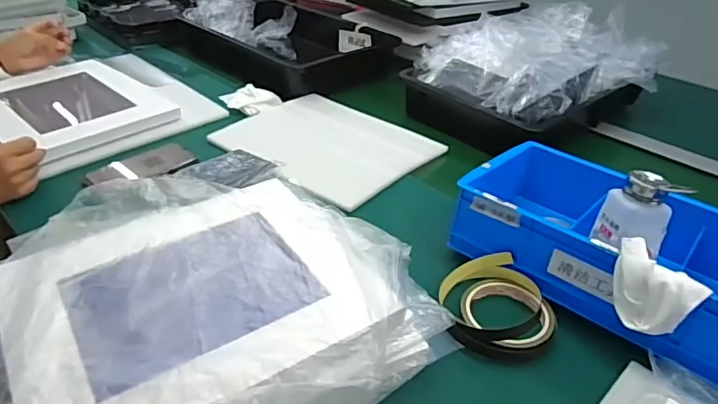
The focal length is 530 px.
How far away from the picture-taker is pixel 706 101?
154.1 cm

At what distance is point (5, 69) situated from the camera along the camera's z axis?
951 mm

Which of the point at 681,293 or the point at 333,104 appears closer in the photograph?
the point at 681,293

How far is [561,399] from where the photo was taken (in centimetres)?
47.0

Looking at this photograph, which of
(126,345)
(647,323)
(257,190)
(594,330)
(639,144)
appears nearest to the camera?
(126,345)

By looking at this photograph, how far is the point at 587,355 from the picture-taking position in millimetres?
511

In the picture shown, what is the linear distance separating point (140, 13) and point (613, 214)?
1.256 m

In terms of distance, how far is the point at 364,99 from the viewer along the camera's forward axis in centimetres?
110.2

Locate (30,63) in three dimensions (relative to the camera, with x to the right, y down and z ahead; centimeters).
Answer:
(-60.4, -25.5, 97.5)

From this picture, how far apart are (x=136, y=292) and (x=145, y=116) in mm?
472

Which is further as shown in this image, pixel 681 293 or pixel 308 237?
pixel 308 237

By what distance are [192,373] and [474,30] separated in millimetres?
787

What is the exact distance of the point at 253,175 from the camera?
0.709m

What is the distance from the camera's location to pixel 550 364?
50.5cm

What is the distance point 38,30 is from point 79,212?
59.6cm

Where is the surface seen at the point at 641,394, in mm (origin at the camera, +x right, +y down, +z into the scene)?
(243, 165, 456)

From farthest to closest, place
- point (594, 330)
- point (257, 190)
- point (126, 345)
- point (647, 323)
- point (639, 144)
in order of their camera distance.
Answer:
point (639, 144) > point (257, 190) > point (594, 330) > point (647, 323) > point (126, 345)

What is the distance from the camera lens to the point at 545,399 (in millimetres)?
472

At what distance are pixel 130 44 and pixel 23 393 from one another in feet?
3.221

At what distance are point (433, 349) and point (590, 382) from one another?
144 mm

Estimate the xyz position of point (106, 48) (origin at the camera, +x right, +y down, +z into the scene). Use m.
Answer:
(-0.585, -0.355, 1.231)

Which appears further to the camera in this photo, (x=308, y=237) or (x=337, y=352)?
(x=308, y=237)

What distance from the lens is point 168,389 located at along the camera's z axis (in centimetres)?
39.3
